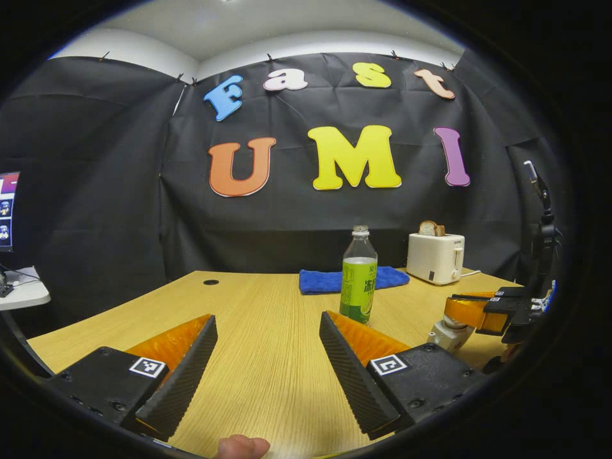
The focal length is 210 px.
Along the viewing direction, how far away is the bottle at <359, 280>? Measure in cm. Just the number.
30.9
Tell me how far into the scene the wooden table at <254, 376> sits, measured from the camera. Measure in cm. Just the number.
18.3
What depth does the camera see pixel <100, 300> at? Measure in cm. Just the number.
40.6
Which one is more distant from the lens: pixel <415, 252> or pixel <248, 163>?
pixel <248, 163>
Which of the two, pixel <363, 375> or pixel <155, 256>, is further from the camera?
pixel <155, 256>
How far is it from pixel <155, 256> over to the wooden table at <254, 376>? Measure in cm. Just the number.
74.6
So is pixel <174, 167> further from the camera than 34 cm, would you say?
Yep.
